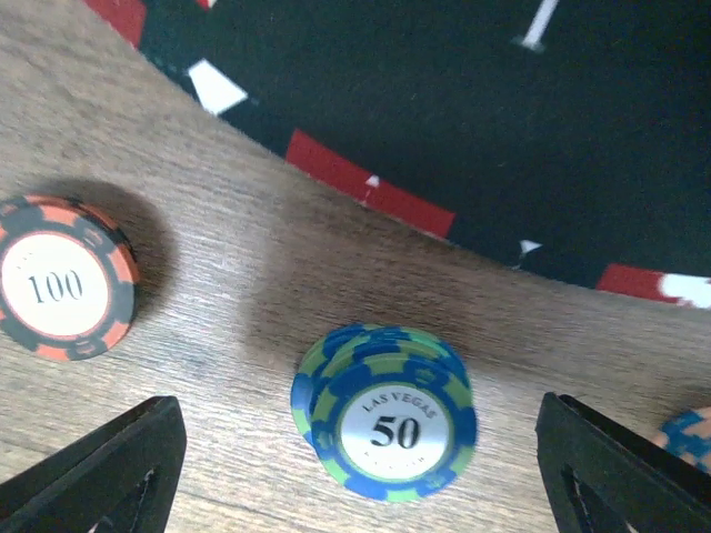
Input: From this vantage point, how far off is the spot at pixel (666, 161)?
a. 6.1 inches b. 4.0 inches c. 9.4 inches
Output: b. 4.0 inches
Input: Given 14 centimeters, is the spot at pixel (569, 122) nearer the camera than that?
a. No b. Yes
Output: b. Yes
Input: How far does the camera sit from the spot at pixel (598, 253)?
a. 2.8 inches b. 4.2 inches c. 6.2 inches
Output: b. 4.2 inches
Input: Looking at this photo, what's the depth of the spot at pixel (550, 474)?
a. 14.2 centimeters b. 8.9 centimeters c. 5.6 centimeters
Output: b. 8.9 centimeters
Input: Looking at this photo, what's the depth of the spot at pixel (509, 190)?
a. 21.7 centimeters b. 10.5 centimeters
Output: b. 10.5 centimeters
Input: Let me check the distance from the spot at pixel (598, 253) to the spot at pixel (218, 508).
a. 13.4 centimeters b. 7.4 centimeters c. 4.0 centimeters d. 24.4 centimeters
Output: a. 13.4 centimeters
